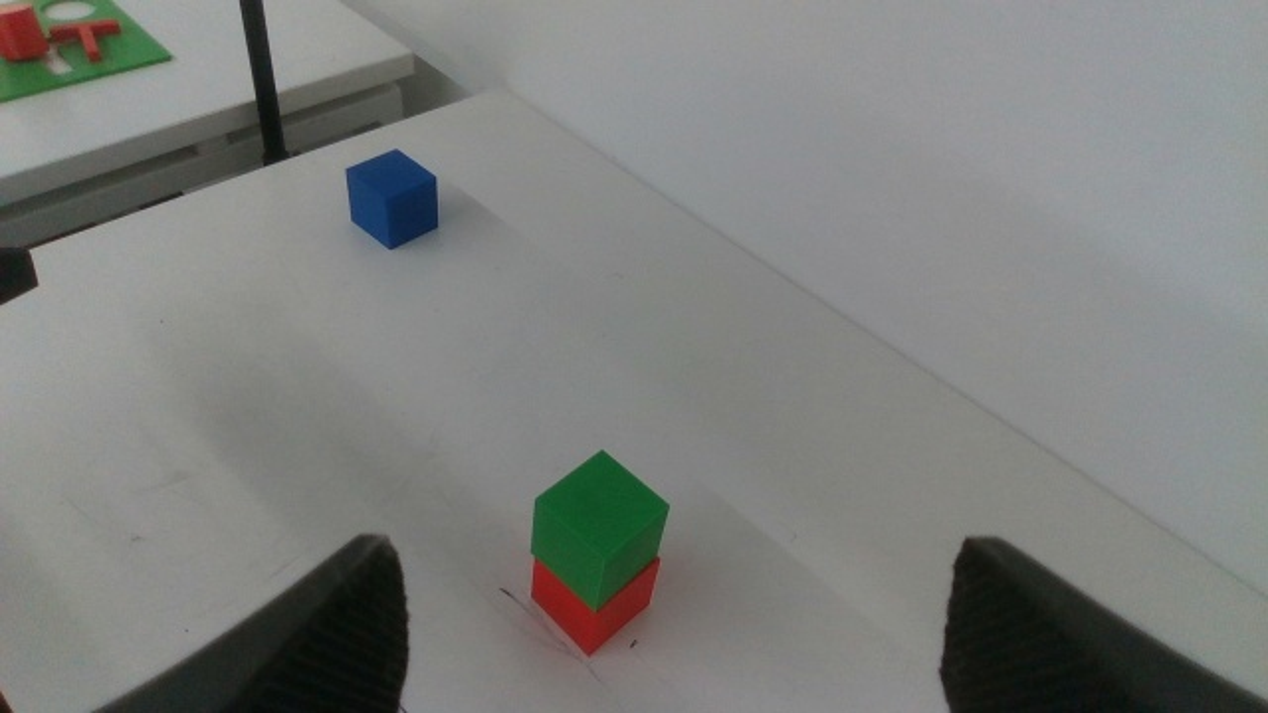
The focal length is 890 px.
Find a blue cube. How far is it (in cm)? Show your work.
Location: (389, 181)
Edges: (350, 216), (435, 182)
Span in pixels = sqrt((435 - 350)**2 + (216 - 182)**2) = 92 px
True span ~ 7.6 cm
Distance = focal length * true span / span in pixels = 890 * 7.6 / 92 = 73.5 cm
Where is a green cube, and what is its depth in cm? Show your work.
Location: (601, 513)
Edges: (553, 573), (639, 480)
Span in pixels = sqrt((639 - 553)**2 + (573 - 480)**2) = 127 px
True span ~ 6.8 cm
Distance = focal length * true span / span in pixels = 890 * 6.8 / 127 = 47.7 cm
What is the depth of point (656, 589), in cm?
54.1
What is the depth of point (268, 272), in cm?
69.8
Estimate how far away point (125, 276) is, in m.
0.676
